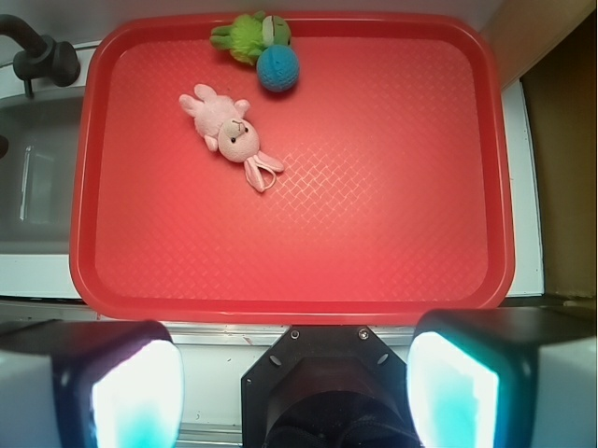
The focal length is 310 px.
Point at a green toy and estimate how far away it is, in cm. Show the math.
Pixel: (254, 33)
Edges: (226, 50), (285, 21)
Size in the image = √((285 − 226)² + (50 − 21)²) = 66 px
Actual size ≈ 6.9 cm
Distance = focal length × actual size / size in the image = 310 × 6.9 / 66 = 32.4 cm
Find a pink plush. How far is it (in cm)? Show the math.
Pixel: (220, 125)
Edges: (201, 84), (269, 188)
Size in the image = √((269 − 201)² + (188 − 84)²) = 124 px
Actual size ≈ 12.8 cm
Distance = focal length × actual size / size in the image = 310 × 12.8 / 124 = 32.0 cm
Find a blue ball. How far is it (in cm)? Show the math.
Pixel: (277, 63)
Edges: (277, 45), (277, 91)
Size in the image = 91 − 45 = 46 px
Actual size ≈ 4.6 cm
Distance = focal length × actual size / size in the image = 310 × 4.6 / 46 = 31.0 cm
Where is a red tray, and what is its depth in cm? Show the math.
Pixel: (383, 226)
Edges: (77, 166), (506, 170)
Size in the image = √((506 − 77)² + (170 − 166)²) = 429 px
Actual size ≈ 44.8 cm
Distance = focal length × actual size / size in the image = 310 × 44.8 / 429 = 32.4 cm
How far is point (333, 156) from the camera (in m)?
0.322
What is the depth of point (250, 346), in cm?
31.9
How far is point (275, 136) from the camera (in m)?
0.324
